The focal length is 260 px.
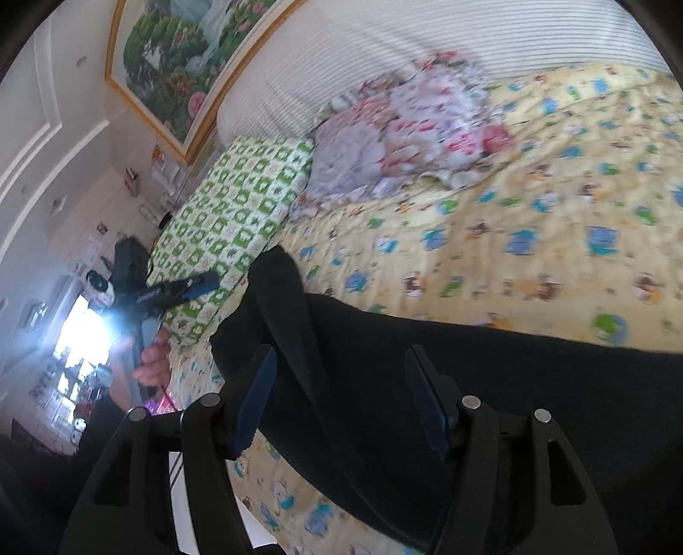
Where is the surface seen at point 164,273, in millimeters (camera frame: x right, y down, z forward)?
(-435, -21, 551)

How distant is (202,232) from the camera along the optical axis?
574mm

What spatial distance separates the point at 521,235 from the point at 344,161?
1.147 feet

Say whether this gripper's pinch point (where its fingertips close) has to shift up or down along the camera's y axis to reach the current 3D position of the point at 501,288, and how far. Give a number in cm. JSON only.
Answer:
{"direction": "up", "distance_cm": 3.1}

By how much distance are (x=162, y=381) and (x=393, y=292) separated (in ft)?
1.023

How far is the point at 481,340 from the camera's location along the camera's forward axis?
148mm

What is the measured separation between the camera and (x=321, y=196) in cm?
51.2

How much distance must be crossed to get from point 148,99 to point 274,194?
4.486ft

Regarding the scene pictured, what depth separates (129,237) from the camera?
0.259m

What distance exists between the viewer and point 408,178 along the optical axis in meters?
0.367

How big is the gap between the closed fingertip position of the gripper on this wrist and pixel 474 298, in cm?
12.8

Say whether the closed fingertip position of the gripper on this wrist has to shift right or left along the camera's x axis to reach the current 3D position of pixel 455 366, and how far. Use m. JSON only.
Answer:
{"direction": "right", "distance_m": 0.073}

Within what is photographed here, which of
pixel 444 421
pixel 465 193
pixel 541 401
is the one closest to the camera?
pixel 444 421

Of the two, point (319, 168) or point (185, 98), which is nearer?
point (319, 168)

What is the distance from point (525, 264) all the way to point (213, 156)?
1.571m

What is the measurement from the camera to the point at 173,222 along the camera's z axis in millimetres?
625

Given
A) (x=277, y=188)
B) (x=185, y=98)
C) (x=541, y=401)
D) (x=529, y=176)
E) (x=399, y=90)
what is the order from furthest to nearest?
(x=185, y=98) → (x=277, y=188) → (x=399, y=90) → (x=529, y=176) → (x=541, y=401)

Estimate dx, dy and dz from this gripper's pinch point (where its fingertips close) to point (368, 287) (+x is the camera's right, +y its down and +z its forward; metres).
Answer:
(0.032, -0.030, 0.169)

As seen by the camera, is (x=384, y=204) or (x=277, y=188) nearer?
(x=384, y=204)

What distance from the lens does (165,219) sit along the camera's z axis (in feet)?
7.431

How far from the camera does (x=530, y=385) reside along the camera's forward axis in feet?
0.360

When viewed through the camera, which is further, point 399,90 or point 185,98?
point 185,98

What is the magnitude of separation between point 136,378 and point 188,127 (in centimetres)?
141.1

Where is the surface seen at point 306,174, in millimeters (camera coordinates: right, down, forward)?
(-81, -263, 607)

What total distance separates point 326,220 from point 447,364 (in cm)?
35.4

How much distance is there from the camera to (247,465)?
0.233 meters

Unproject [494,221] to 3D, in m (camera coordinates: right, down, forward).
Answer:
(0.156, -0.060, 0.226)
